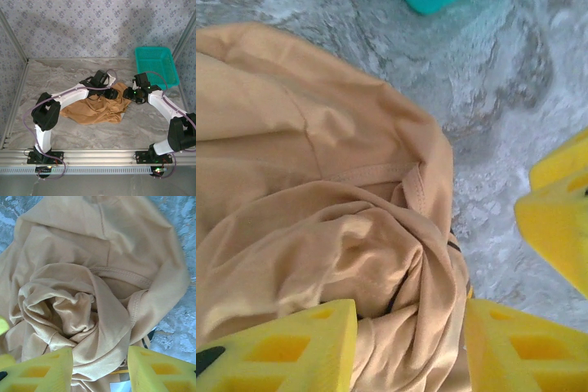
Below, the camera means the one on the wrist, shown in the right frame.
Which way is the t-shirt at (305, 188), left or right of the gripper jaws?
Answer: left
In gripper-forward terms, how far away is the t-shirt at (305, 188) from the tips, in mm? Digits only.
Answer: 84
